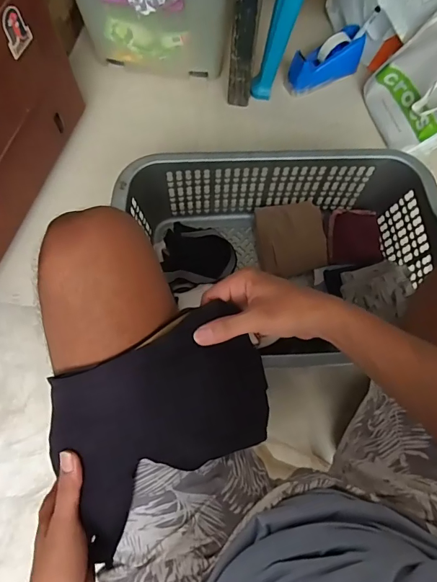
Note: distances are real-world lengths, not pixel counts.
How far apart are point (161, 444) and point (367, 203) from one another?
2.535ft

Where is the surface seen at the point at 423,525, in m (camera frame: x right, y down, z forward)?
(0.194, 0.222, 0.392)

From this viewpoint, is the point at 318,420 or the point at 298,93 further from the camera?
the point at 298,93

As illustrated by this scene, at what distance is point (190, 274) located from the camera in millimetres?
860

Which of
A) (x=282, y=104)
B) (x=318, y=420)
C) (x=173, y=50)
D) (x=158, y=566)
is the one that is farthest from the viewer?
(x=282, y=104)

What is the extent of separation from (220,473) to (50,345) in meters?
0.21

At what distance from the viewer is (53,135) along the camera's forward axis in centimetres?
92.4

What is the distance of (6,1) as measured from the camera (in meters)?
0.67

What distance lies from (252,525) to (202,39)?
3.342ft

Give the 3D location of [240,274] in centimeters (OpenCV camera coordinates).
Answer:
(2.3, -1.7, 42.7)

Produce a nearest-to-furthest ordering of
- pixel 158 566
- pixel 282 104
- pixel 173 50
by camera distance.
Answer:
pixel 158 566, pixel 173 50, pixel 282 104

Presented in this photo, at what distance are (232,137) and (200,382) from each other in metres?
0.95

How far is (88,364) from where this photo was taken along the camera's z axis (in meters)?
0.37

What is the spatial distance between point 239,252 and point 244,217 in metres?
0.09

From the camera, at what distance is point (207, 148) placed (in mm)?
1217

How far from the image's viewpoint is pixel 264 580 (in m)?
0.32

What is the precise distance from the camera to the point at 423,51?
0.90 metres

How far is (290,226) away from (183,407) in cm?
62.8

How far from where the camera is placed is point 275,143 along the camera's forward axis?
1179 millimetres

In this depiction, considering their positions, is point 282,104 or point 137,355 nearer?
point 137,355

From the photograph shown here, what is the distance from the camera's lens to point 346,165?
837mm

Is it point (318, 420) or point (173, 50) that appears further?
point (173, 50)

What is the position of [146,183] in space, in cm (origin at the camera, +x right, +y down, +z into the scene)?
(-15.9, -23.7, 91.0)
